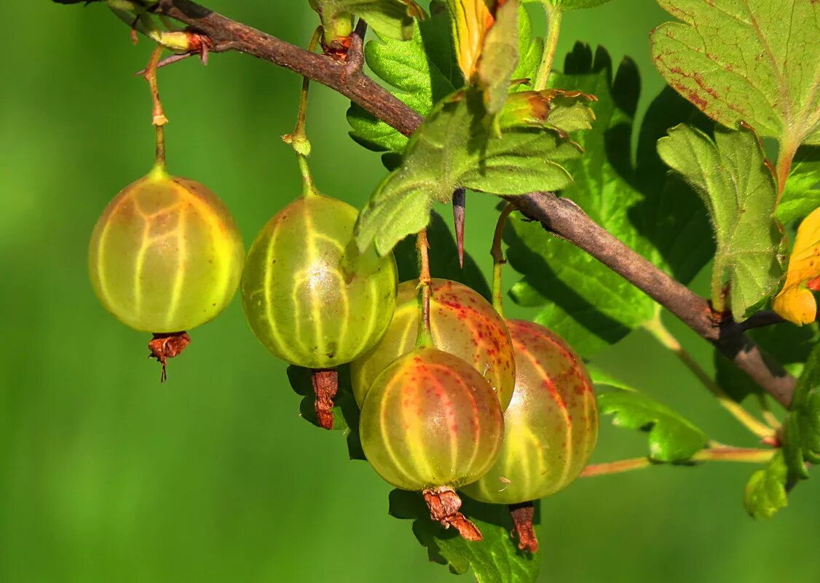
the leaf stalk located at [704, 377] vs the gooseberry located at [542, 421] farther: The leaf stalk.
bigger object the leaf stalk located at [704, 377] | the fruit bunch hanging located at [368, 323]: The fruit bunch hanging.
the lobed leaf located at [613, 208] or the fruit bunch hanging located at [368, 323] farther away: The lobed leaf.
